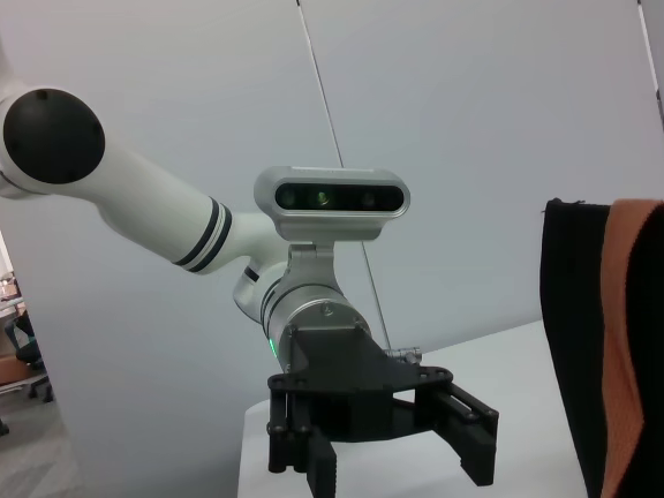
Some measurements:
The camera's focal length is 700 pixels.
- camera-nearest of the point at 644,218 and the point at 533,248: the point at 644,218
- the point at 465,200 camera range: 33.0 in
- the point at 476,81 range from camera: 32.5 in
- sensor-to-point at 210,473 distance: 33.2 in
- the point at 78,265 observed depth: 31.9 in
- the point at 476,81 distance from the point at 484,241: 7.5 in
